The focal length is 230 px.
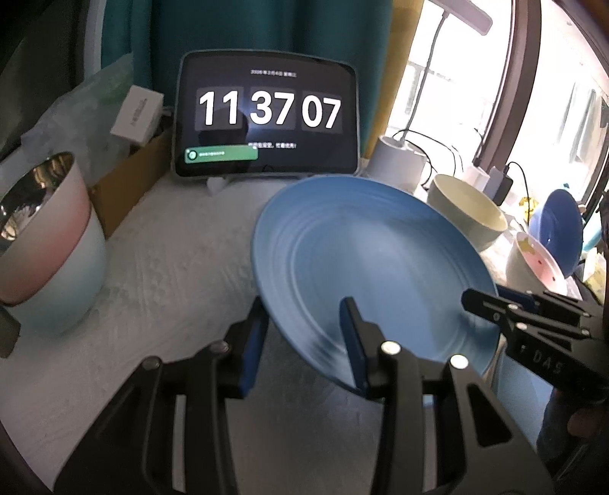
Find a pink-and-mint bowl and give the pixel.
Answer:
[50, 244]

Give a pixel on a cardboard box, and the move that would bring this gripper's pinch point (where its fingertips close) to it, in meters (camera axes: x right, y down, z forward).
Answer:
(126,190), offset (-0.185, -0.092, 0.058)

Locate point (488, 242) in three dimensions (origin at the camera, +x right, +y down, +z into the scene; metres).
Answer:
(0.209, -0.004, 0.202)

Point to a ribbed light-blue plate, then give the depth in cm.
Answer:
(365, 259), 17.2 cm

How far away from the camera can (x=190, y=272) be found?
0.175m

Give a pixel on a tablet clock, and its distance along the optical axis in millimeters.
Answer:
(267, 114), 256 millimeters

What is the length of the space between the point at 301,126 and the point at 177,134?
6.11 inches

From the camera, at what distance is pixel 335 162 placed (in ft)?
0.984

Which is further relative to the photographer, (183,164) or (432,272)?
(183,164)

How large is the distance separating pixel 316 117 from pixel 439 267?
235 millimetres

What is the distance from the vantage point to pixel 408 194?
20.9 centimetres

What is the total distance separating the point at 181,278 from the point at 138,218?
0.343 ft

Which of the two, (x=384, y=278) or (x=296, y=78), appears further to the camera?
(x=296, y=78)

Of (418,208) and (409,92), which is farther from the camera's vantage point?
(409,92)

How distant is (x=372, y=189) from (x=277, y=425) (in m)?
0.206

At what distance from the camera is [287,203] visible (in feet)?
0.550

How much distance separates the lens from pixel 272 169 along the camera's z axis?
0.913ft

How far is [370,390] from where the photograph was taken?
6.4 centimetres

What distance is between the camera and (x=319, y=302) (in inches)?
5.38

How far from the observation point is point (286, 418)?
111 mm

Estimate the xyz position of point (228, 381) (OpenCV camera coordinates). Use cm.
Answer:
(-2.5, 4.6, 6.6)
